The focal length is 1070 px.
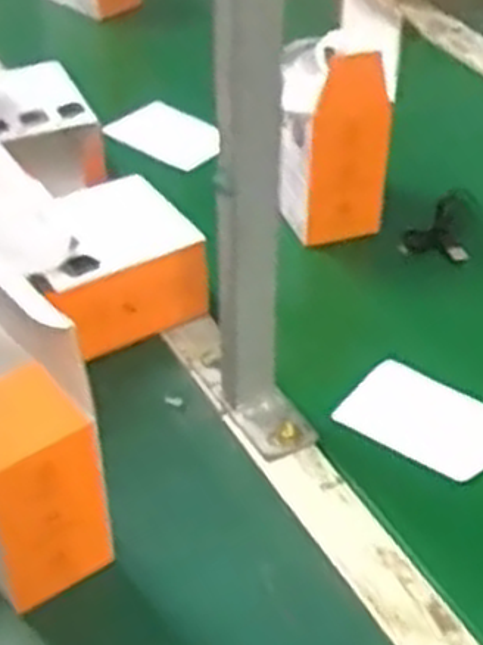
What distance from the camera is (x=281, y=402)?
2.208 ft

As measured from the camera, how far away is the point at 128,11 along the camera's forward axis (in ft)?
3.713

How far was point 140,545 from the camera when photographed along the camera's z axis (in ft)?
1.958

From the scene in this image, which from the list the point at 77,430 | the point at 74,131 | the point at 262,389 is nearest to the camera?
the point at 77,430

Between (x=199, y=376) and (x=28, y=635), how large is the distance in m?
0.214

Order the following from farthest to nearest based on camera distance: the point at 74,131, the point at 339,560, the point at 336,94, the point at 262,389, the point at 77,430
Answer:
the point at 74,131
the point at 336,94
the point at 262,389
the point at 339,560
the point at 77,430

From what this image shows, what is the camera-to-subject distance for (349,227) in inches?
31.76

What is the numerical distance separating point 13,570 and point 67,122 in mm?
398

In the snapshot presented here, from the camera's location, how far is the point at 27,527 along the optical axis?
1.735 feet

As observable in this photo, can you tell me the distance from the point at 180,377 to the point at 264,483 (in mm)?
100

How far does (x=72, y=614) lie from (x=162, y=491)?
0.098 metres

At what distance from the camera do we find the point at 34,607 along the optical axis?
0.556 m

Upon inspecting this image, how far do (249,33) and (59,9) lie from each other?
2.125ft

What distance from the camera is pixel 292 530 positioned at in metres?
0.604

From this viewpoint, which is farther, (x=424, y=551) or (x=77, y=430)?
(x=424, y=551)

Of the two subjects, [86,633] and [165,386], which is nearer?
[86,633]

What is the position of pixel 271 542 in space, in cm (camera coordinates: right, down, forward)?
(1.7, 12.5, 59.9)

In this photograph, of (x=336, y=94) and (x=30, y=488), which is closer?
(x=30, y=488)

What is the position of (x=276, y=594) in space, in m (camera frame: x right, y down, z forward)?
(0.019, 0.148, 0.572)

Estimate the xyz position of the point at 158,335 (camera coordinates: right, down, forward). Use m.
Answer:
(-0.056, 0.009, 0.727)

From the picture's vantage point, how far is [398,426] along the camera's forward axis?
675 mm

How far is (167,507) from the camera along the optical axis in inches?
24.34

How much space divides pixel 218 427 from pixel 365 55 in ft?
0.894
